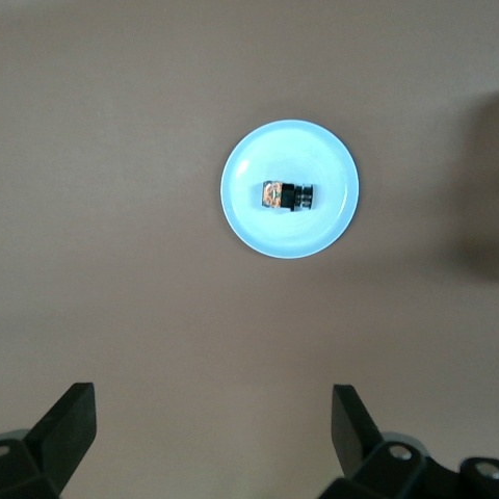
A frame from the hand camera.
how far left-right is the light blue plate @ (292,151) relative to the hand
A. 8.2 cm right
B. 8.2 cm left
A.
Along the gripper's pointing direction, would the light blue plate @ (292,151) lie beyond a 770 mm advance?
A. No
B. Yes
A.
